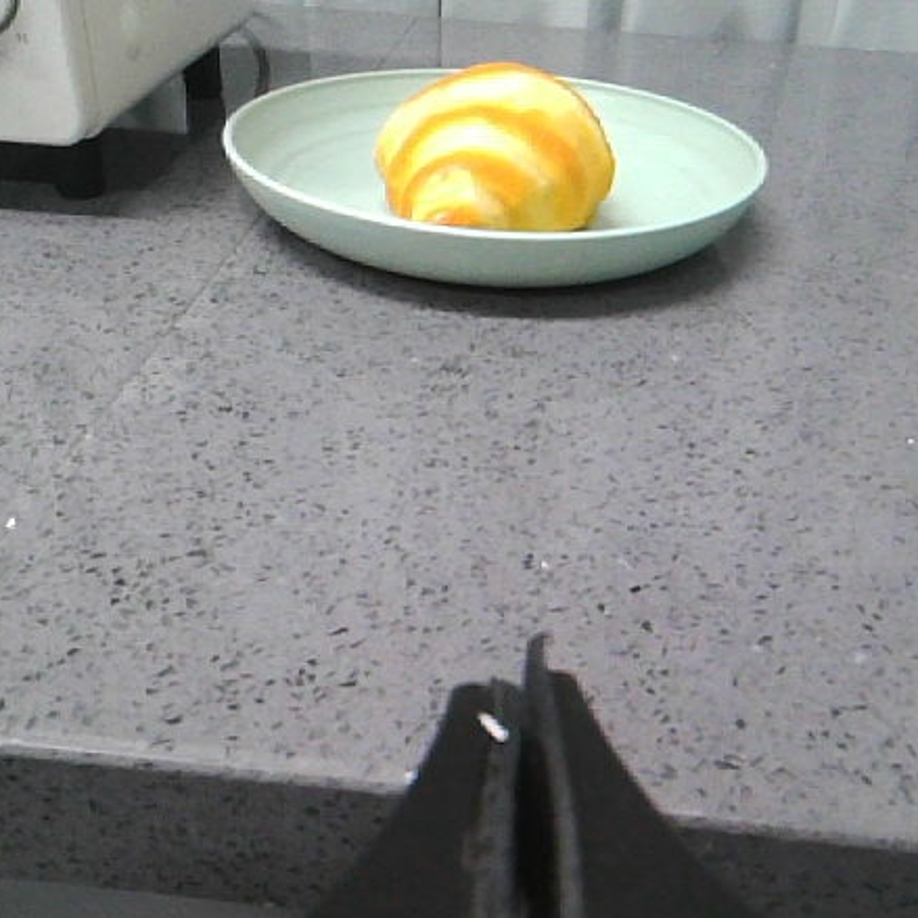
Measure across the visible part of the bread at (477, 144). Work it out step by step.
True span ~ 8.0 cm
Edges: (377, 141), (611, 150)
Apparent span = sqrt((611 - 377)**2 + (150 - 141)**2) = 234 px
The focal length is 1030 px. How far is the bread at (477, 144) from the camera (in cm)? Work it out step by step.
Depth = focal length * true span / apparent span = 1030 * 8.0 / 234 = 35.2 cm
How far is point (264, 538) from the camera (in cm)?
22.3
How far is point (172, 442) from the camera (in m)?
0.252
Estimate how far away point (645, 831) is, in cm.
8.1
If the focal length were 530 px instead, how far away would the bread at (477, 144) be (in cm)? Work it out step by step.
Depth = focal length * true span / apparent span = 530 * 8.0 / 234 = 18.1 cm
